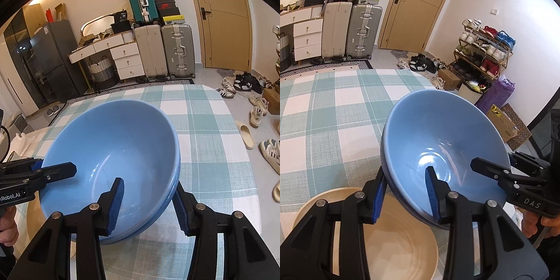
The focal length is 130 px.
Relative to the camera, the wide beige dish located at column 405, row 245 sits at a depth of 16.1 cm.
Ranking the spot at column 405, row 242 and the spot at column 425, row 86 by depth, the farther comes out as the spot at column 425, row 86.
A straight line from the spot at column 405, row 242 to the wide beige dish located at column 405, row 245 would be 0.6 cm long.
